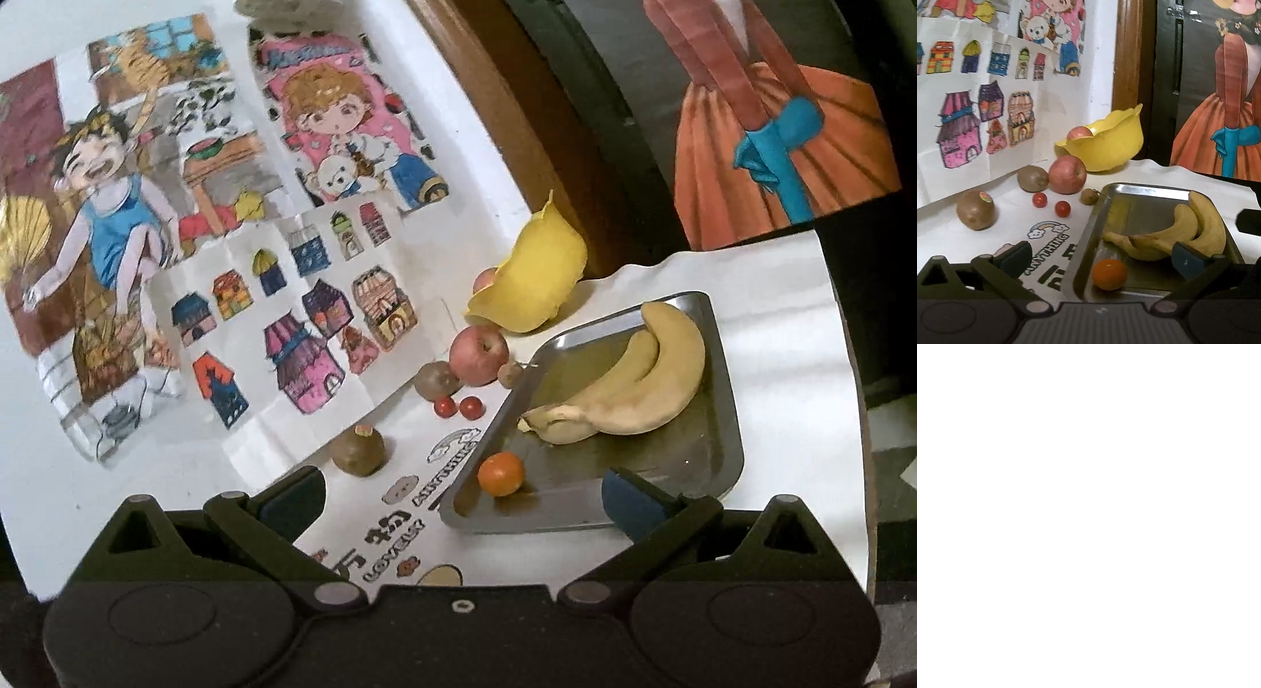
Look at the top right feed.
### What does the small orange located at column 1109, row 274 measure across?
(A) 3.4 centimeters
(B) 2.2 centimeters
A

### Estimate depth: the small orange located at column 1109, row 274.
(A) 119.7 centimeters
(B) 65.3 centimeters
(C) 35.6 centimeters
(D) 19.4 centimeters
D

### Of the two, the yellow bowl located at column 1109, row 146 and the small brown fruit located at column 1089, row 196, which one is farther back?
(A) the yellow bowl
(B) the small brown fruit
A

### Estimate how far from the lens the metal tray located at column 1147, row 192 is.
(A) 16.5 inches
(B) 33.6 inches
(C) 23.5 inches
A

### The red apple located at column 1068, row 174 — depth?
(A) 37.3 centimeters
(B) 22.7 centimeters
A

